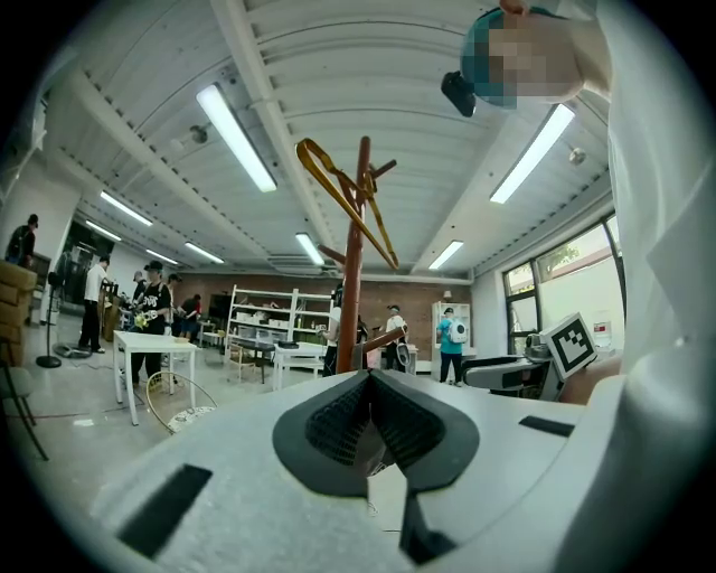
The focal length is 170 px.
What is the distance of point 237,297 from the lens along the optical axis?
443.5 centimetres

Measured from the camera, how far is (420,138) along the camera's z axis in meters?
1.287

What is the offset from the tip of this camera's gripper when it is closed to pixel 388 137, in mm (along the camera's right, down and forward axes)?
(263, -1516, 1211)

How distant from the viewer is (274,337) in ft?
11.931

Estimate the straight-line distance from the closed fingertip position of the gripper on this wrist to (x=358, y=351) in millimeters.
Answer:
173

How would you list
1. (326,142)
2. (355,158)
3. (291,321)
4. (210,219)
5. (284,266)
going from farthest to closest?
(284,266) → (291,321) → (210,219) → (355,158) → (326,142)

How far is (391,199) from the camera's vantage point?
2.219 meters

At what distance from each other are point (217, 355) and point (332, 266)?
3.888 meters

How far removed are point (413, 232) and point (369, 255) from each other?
1291mm

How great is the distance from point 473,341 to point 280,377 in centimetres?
466.5

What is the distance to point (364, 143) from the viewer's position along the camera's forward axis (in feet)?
1.334

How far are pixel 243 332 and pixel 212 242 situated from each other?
99.79 inches

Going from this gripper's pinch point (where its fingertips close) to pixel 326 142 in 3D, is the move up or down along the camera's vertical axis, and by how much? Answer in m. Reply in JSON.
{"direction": "up", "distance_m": 1.540}

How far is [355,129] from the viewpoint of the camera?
1266 mm

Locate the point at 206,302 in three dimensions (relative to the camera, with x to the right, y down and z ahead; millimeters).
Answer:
(-5211, 545, 4520)

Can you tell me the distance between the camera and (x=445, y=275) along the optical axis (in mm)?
4679

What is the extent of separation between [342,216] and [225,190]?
192.9cm

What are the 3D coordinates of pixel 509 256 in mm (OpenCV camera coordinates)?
(3260, -655, 2981)

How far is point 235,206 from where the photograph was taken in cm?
235.7

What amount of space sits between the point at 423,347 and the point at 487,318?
1.822 meters

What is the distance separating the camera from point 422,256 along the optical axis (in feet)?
11.388

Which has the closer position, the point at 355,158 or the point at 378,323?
the point at 355,158

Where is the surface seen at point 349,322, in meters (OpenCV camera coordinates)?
(-0.020, 0.065, 0.295)

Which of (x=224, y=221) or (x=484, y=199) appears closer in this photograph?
(x=484, y=199)

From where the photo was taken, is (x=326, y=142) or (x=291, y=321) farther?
(x=291, y=321)

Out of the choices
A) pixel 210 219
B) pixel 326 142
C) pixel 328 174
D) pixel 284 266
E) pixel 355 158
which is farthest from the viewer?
pixel 284 266

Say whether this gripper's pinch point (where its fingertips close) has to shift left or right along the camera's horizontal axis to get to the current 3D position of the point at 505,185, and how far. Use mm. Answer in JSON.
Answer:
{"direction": "right", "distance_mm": 1430}
